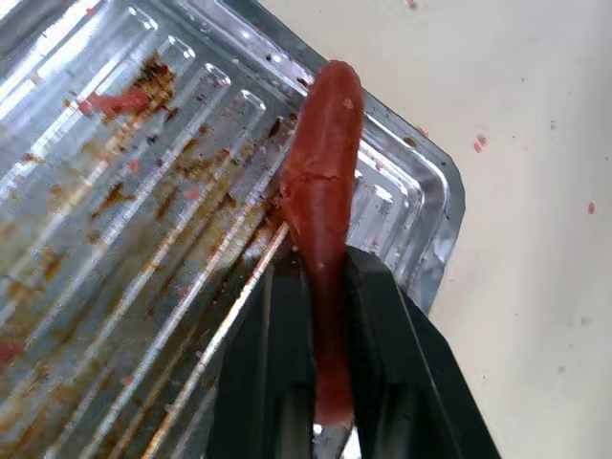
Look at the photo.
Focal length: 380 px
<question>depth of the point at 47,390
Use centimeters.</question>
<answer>9.0</answer>
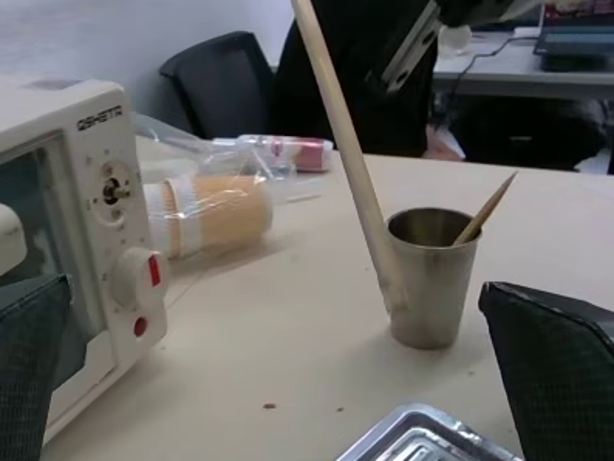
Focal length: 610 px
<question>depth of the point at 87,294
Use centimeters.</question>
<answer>32.2</answer>
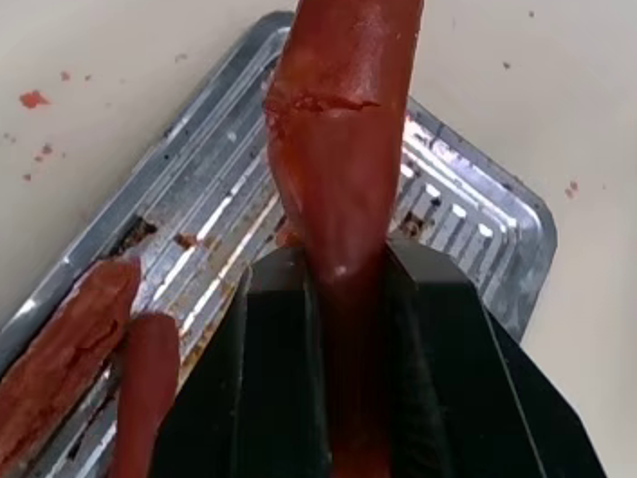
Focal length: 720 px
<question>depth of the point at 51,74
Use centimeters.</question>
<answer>22.8</answer>
